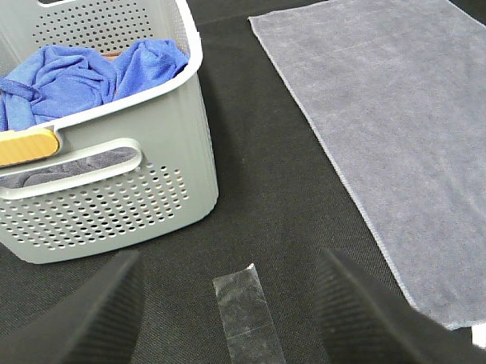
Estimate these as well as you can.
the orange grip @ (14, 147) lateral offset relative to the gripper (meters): left: 0.148
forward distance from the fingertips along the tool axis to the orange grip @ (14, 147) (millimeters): 169
